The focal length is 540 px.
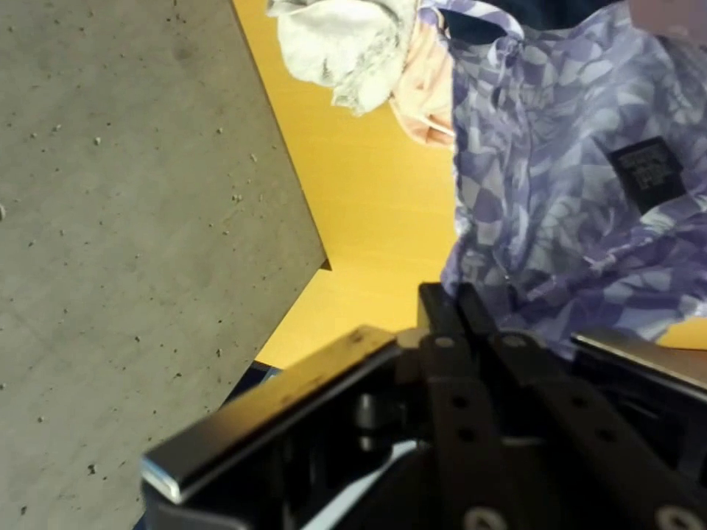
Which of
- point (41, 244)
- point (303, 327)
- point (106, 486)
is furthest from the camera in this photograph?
point (303, 327)

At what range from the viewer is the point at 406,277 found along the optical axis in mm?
926

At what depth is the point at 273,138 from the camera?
814 mm

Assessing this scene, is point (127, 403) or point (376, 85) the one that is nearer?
point (376, 85)

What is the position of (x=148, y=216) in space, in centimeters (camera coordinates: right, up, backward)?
(-24.8, 5.8, -65.6)

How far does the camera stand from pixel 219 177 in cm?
73.9

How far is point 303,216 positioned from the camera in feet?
2.985

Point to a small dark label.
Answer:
(650,172)

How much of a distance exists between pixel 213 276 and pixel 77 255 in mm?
206

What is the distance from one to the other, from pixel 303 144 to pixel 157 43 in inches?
10.27

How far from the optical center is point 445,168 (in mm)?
722

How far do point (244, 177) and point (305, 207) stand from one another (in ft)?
0.515

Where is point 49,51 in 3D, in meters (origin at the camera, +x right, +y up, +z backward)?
(-0.294, 0.208, -0.526)

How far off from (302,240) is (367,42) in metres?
0.415

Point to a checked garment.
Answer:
(543, 148)

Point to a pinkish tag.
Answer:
[680,18]

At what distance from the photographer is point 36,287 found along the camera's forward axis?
1.824 feet

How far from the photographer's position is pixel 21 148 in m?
0.521

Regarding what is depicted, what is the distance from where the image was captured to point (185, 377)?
751mm

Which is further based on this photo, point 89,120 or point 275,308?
point 275,308
